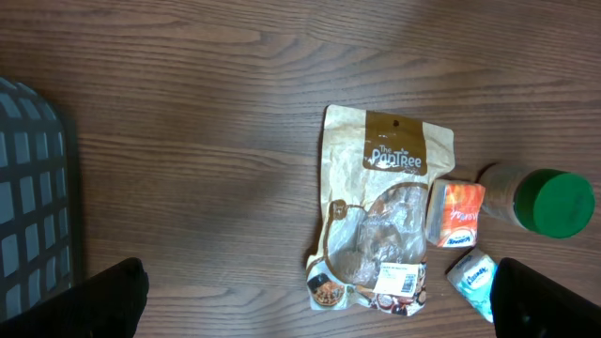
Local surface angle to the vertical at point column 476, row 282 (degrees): 75°
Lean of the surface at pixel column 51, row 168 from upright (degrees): 11°
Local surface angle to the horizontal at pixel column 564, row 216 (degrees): 1°
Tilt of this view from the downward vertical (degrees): 10°
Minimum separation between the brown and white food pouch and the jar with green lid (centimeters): 4.0 cm
